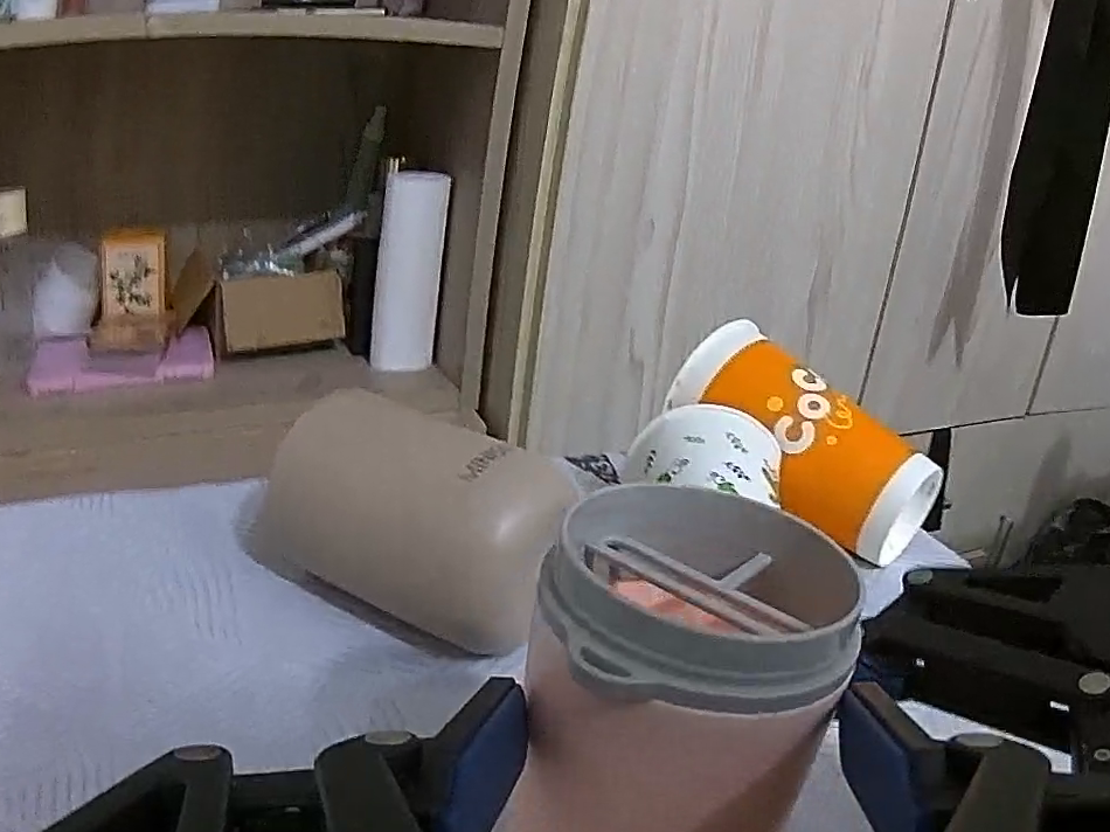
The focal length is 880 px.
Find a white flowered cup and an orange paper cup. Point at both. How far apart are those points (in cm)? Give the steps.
White flowered cup: at (712, 458), depth ≈ 37.8 cm
Orange paper cup: at (817, 452), depth ≈ 42.8 cm
Offset in the image plane ≈ 5.4 cm
Depth offset = 42.8 - 37.8 = 5.0 cm
Total distance = sqrt(offset in the image plane^2 + depth offset^2) = sqrt(5.4^2 + 5.0^2) = 7.4 cm
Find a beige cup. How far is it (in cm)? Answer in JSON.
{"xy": [407, 522], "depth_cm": 29.0}
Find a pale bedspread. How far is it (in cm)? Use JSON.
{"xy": [80, 663], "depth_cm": 25.9}
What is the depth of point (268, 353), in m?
0.752
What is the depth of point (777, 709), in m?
0.122
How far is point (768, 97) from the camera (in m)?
0.692
